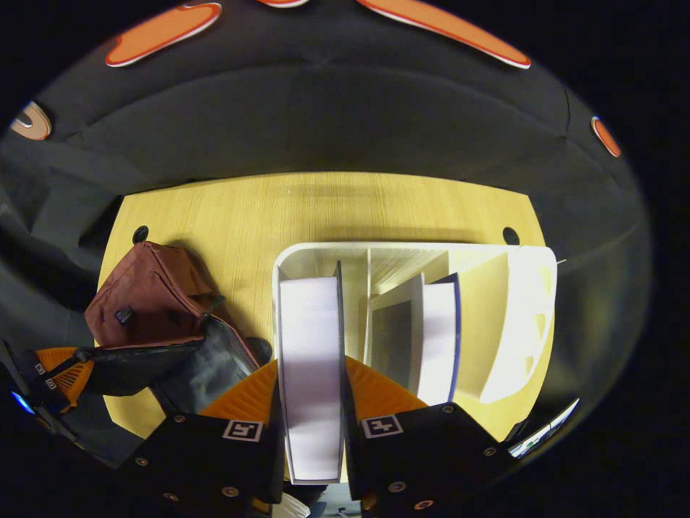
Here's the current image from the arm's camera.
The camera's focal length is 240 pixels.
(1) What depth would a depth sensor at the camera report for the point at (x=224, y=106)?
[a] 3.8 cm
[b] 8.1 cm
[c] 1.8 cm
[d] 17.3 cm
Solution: [d]
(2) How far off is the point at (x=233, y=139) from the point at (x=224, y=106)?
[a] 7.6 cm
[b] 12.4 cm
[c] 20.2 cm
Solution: [a]
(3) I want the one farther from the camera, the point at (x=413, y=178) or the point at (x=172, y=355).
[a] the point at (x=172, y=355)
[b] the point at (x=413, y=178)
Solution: [b]
